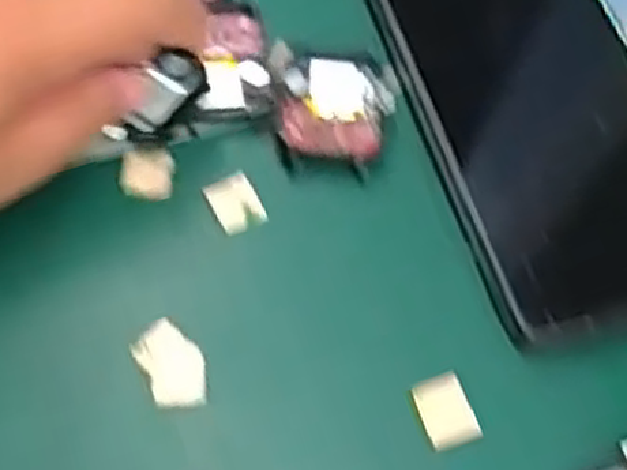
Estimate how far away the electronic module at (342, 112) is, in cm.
36.5
